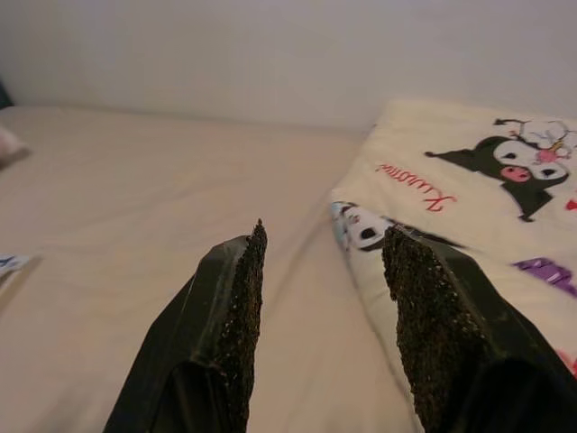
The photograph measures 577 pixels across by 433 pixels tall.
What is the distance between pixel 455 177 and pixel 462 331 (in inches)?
23.58

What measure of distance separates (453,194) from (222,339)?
0.58 meters

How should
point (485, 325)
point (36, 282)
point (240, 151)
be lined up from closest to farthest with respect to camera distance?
point (485, 325), point (36, 282), point (240, 151)

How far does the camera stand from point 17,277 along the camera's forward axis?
585 millimetres

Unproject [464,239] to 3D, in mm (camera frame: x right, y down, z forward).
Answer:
(239, 36, 496)

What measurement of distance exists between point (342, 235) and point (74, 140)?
2.686 ft

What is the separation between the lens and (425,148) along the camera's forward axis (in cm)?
68.3

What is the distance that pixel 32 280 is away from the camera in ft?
1.89

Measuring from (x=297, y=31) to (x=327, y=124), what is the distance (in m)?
0.22

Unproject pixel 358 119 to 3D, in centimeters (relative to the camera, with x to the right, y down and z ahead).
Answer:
(16.4, -21.6, 85.1)

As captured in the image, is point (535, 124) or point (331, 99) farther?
point (331, 99)

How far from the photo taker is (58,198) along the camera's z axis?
79.0cm

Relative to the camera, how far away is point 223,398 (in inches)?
2.44

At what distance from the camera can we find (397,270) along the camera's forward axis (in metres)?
0.10

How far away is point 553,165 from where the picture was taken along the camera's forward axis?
59.3 centimetres

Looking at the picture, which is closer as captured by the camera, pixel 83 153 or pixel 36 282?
pixel 36 282

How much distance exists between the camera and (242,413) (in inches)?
2.81

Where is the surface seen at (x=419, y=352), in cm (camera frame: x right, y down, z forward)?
(2.9, 3.0, 7.9)

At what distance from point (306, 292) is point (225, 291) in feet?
1.46

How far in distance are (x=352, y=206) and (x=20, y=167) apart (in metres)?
0.83

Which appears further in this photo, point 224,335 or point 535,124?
point 535,124

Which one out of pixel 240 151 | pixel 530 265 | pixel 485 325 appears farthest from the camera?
pixel 240 151

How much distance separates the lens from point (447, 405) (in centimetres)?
6.7
